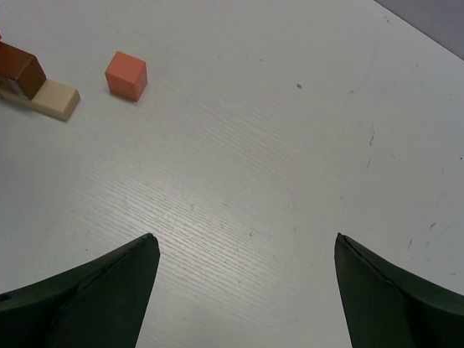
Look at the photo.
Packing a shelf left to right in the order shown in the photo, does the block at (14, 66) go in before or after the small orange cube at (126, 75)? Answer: Before
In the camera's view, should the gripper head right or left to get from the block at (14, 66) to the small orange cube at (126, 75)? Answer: Right
